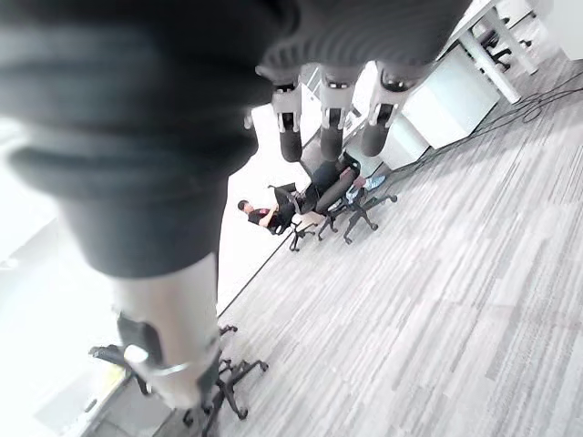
Operator: Relative to pixel [89, 213], how far back does pixel [544, 202] sit?
Robot: Around 122.2 centimetres
Operator: Is the gap between the camera and pixel [203, 164] smaller than 10 centimetres?
Robot: Yes
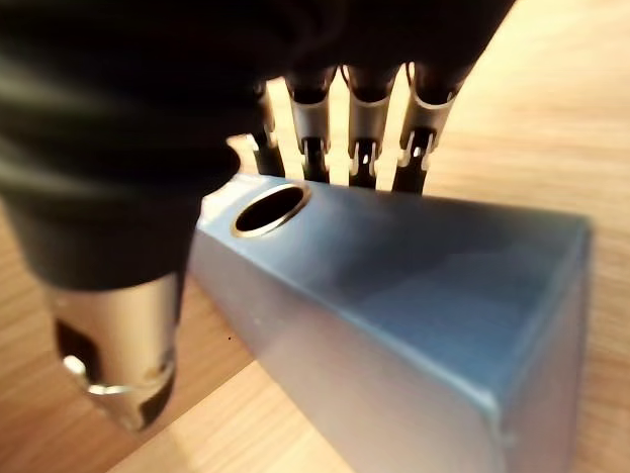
Operator: Is the gap between the camera and pixel [396, 456] smaller than 29 centimetres?
Robot: Yes
